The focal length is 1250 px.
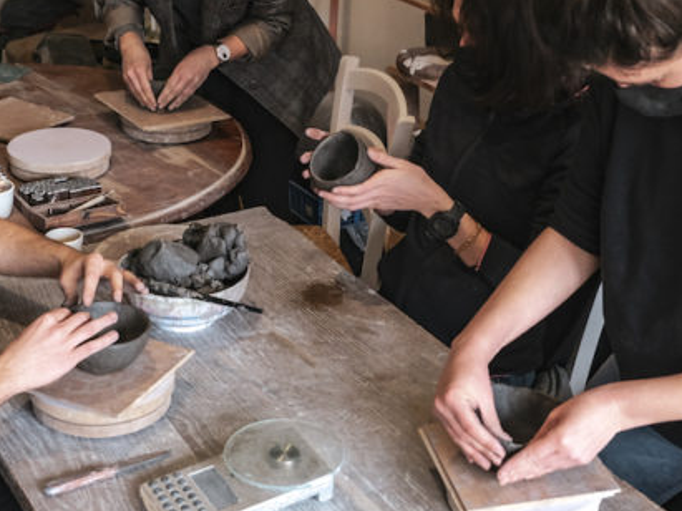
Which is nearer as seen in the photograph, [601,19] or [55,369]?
[601,19]

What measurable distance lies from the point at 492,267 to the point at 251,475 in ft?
2.52

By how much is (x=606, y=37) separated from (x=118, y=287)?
90 centimetres

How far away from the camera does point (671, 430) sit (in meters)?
1.88

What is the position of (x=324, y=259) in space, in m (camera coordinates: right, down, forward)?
(-0.03, 0.01, 2.36)

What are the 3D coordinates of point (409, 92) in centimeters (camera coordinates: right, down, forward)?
(24, -59, 445)

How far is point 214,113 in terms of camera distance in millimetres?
3057

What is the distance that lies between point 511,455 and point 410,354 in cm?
39

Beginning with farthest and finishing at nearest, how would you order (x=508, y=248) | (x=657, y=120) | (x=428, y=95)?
(x=428, y=95)
(x=508, y=248)
(x=657, y=120)

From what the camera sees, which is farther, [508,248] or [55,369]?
[508,248]

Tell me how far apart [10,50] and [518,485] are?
4.06 m

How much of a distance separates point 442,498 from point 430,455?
2.6 inches

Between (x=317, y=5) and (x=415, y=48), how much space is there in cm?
90

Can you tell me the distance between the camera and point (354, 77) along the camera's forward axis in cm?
310

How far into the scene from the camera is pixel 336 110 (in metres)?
3.14

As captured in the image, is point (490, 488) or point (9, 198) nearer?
point (490, 488)

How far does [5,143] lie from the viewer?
2.90 meters

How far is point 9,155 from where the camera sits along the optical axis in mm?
2740

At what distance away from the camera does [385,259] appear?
258cm

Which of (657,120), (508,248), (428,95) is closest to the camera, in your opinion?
(657,120)

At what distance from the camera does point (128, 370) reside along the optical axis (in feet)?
6.12

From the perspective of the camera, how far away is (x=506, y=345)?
217cm

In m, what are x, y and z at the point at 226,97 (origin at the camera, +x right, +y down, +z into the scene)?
(-0.32, -0.44, 3.46)
